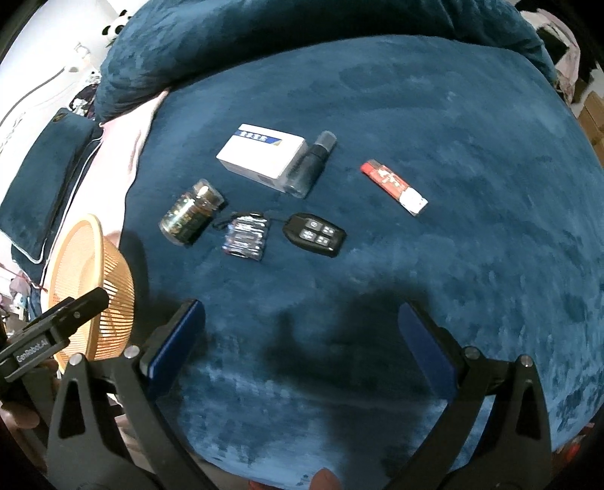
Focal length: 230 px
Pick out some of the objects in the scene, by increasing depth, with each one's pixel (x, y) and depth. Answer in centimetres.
black key fob: [309, 232]; 23.0 cm
battery pack: [245, 236]; 25.5 cm
glass jar: [182, 225]; 26.0 cm
white box: [266, 156]; 26.1 cm

